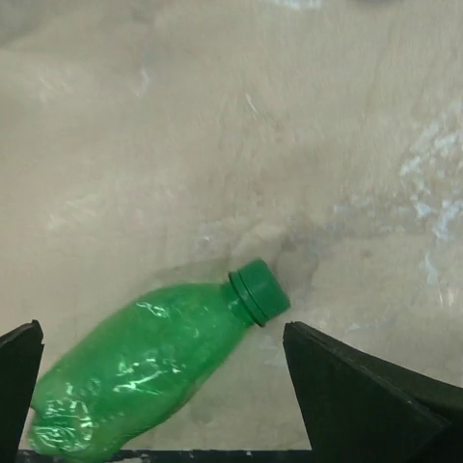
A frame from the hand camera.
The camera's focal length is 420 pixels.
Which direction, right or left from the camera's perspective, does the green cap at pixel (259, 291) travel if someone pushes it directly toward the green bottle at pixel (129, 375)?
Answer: left
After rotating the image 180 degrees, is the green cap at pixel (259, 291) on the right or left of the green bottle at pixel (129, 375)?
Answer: left
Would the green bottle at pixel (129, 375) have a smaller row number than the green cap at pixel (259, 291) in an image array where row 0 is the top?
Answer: no
